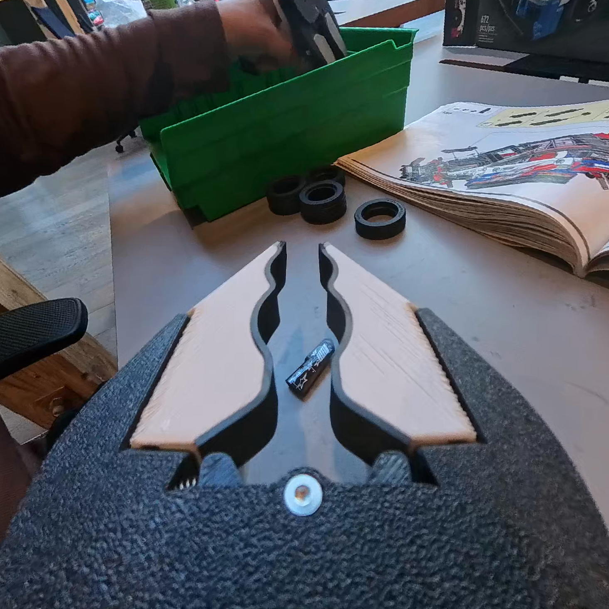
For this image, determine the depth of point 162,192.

43.4 cm

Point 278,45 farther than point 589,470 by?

21.2 cm

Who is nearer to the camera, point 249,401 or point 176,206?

point 249,401

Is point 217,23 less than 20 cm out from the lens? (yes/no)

no

